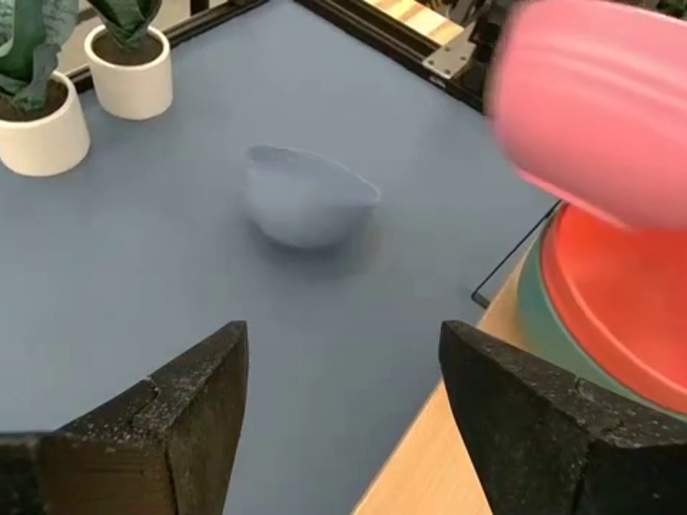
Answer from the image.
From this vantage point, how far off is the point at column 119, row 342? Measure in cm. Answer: Around 41.3 centimetres.
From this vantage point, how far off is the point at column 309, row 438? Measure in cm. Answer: Around 41.2 centimetres.
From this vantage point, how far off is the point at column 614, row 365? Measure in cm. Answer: Around 26.4 centimetres.
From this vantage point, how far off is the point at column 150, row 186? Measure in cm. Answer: Around 51.7 centimetres.
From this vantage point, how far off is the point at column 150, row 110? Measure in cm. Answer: Around 56.8 centimetres.
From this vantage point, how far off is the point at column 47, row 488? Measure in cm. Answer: Around 3.4 centimetres.
